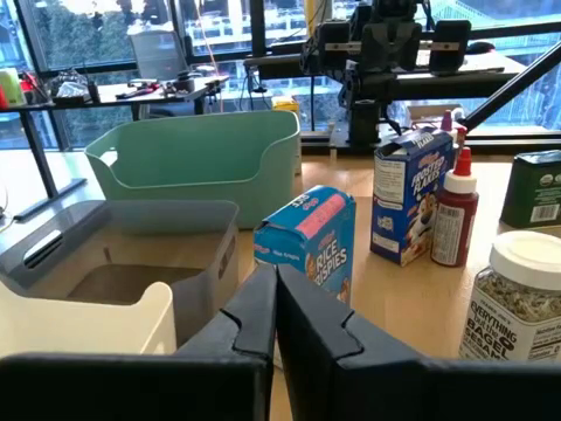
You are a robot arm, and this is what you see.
Prompt: To close the horizontal gap between the white-capped seasoning jar and the gripper by moving only the white-capped seasoning jar, should it be shifted right or left?
Response: left

Prompt: To grab the white-capped seasoning jar, should the gripper move toward the left or right side of the image?
Response: right

